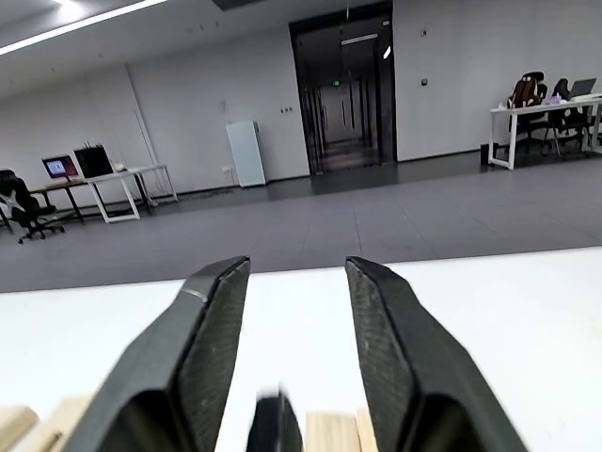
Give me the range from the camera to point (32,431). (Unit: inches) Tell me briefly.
Looks like 8.5 inches.
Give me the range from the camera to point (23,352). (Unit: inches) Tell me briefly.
Looks like 13.7 inches.
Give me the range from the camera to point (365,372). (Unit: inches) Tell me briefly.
Looks like 3.1 inches.
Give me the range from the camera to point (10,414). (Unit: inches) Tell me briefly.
Looks like 9.1 inches.
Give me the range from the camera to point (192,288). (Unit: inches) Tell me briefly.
Looks like 2.8 inches.
